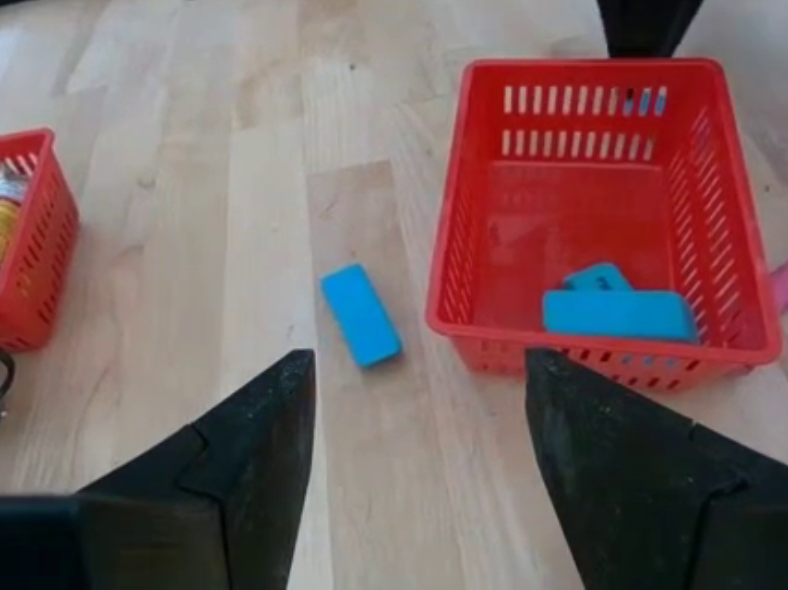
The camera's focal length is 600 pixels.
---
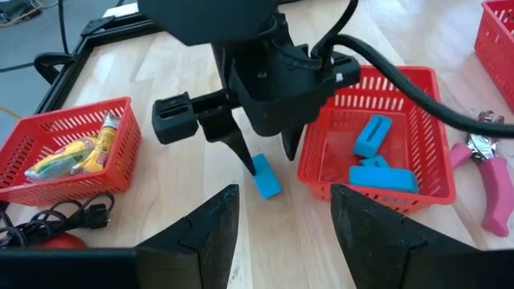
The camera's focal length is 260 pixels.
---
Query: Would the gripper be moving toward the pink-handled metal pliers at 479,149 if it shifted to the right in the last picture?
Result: Yes
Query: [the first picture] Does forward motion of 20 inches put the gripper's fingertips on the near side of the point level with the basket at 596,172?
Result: No
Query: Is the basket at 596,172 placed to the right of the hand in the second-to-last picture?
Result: Yes
